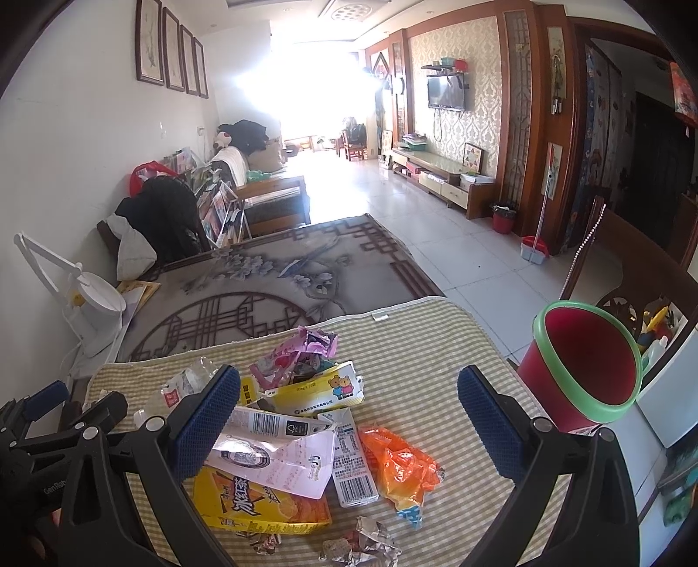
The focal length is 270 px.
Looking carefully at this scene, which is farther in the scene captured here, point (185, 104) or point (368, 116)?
point (368, 116)

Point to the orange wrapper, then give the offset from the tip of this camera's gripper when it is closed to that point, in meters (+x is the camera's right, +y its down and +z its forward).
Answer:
(402, 467), offset (0.048, 0.125, 0.081)

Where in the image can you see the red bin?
[585,371]

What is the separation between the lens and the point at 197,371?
31.7 centimetres

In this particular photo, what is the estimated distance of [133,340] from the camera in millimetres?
450

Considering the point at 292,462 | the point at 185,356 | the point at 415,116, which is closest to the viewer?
the point at 292,462

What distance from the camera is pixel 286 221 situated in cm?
206.6

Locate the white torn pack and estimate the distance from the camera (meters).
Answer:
[275, 454], 0.194 meters

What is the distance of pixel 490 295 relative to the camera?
61.50 inches

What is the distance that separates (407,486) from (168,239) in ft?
3.081

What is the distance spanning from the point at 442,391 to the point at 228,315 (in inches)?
16.04

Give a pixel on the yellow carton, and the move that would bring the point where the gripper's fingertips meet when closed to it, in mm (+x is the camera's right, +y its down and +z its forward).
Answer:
(262, 502), offset (-81, 155, 54)

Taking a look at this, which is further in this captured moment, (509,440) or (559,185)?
(559,185)

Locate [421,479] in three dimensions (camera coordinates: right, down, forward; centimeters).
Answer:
(7.0, 17.9, 20.8)

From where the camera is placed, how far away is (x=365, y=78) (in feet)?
12.369

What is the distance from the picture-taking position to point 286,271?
591mm

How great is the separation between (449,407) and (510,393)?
98mm

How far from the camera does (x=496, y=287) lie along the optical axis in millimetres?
1618

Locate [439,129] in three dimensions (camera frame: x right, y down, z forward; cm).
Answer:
(117.2, -212.7, 286.2)

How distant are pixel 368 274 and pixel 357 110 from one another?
4954mm

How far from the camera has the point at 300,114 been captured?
3964 mm
